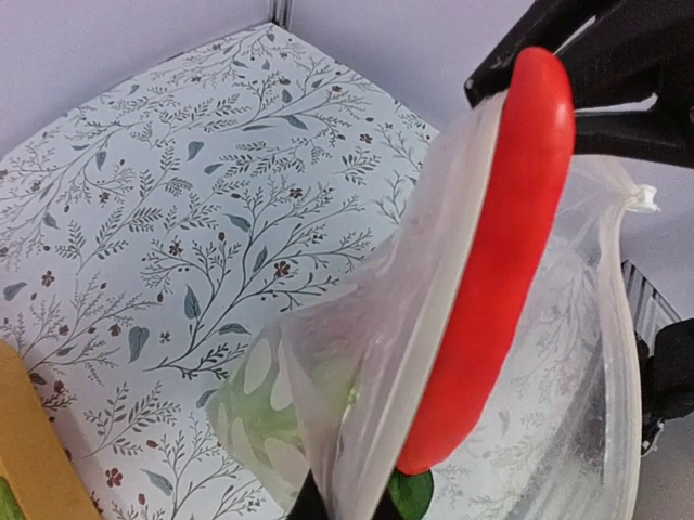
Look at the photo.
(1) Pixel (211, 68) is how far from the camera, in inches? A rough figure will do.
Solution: Pixel (211, 68) sits about 18in away.
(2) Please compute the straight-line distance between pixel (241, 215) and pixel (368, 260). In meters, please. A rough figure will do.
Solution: roughly 0.14m
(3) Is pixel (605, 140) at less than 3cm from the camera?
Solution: no
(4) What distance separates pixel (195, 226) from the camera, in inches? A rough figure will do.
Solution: 14in from the camera.
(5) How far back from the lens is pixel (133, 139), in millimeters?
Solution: The depth is 384mm.
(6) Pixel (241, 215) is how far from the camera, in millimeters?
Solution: That's 362mm.
